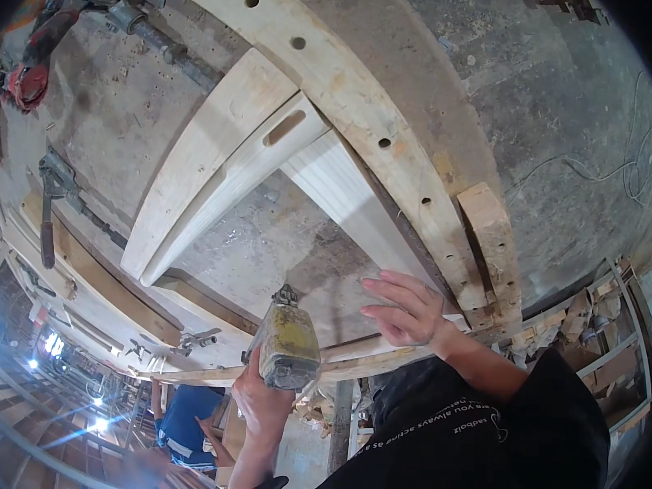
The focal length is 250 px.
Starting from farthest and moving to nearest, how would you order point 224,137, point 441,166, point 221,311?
point 221,311
point 441,166
point 224,137

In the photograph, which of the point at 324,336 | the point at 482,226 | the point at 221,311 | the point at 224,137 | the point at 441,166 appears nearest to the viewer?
the point at 224,137

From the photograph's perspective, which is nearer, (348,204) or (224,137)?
(224,137)

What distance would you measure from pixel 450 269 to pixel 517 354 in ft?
8.018

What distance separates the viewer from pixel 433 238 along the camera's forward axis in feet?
0.760

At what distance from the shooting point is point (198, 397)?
1103 mm

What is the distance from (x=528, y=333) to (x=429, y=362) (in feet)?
6.707

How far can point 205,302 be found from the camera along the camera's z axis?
1.410ft

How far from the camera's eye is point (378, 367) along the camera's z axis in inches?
20.35

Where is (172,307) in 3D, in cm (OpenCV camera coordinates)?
(-38.0, 15.4, 52.0)

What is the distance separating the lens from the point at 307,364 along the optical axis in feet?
0.773

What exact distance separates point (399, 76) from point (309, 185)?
12.8 cm

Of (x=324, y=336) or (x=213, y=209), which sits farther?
(x=324, y=336)

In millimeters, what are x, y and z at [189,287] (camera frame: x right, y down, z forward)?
(-254, 79, 410)

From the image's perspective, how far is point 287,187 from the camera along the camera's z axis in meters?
0.256

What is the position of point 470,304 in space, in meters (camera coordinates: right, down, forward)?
(0.216, 0.086, 0.319)

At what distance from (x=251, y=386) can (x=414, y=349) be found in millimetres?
338

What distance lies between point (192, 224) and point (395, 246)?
0.729 feet

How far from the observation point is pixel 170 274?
39.1cm

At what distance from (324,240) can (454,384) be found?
0.360 metres

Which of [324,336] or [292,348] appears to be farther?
[324,336]

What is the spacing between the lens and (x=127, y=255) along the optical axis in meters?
0.288

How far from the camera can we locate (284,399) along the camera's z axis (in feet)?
0.904
